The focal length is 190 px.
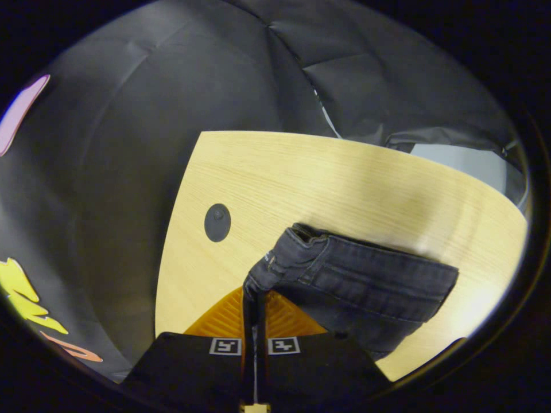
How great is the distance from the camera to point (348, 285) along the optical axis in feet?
0.405

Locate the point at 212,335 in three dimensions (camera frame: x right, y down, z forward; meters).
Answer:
(-0.030, 0.077, 0.069)

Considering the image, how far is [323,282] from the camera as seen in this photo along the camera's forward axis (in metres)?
0.134

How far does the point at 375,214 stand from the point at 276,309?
0.115 m

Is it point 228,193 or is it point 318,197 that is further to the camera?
point 228,193

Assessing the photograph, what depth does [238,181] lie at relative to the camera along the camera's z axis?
0.792 ft

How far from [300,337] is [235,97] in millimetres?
472

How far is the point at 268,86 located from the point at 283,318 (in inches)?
21.13

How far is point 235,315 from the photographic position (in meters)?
0.094

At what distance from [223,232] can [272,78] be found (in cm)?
47.1

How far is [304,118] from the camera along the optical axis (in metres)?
0.584

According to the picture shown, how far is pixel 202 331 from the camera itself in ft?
0.235

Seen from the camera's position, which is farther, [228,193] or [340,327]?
[228,193]

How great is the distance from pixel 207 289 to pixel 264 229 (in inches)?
5.83

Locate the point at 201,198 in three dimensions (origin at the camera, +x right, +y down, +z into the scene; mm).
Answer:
(-122, -16, 284)

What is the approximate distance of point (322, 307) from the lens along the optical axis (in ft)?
0.415

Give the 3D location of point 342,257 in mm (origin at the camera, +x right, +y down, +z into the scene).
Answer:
(55, 46, 136)

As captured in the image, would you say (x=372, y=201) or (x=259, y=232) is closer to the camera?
(x=372, y=201)

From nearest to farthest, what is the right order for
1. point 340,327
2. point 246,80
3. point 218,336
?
point 218,336 < point 340,327 < point 246,80

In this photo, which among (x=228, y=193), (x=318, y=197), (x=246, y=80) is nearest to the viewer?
(x=318, y=197)

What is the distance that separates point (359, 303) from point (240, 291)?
0.313ft

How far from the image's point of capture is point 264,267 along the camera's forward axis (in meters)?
0.146

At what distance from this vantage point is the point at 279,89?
0.434 metres
